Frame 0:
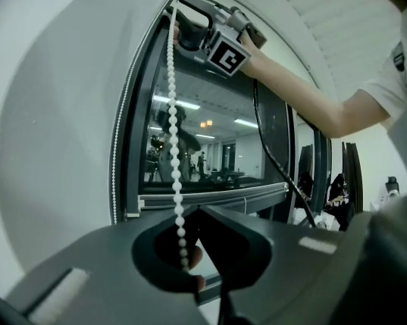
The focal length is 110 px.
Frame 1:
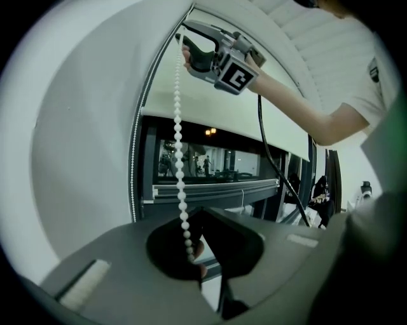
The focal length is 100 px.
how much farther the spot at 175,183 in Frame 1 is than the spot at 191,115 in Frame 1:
54mm
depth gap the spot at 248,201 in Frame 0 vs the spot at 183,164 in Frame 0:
91mm
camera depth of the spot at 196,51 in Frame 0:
147mm
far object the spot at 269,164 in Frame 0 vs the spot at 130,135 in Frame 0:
the spot at 269,164 in Frame 0
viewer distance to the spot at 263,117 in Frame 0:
488mm
